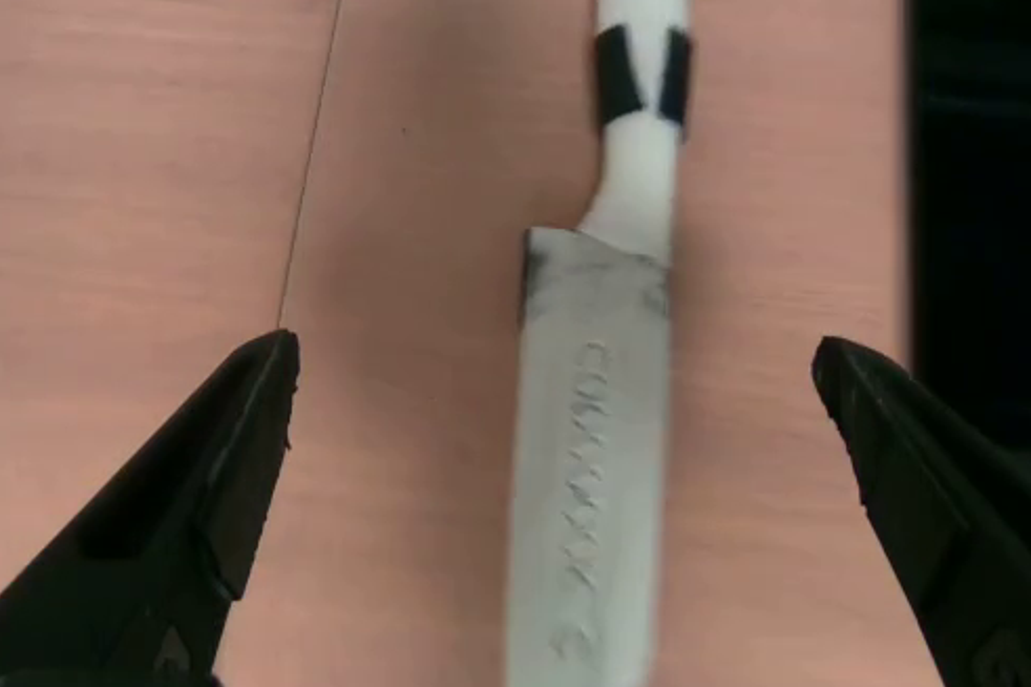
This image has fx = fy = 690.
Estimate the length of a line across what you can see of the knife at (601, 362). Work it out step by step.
Actual size: about 4.3 cm
Endpoints: (518, 358), (669, 367)
Size in the image = sqrt((669 - 518)^2 + (367 - 358)^2) = 151 px
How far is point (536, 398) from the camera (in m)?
0.185
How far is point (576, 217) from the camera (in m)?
0.210
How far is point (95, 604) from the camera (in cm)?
6.8
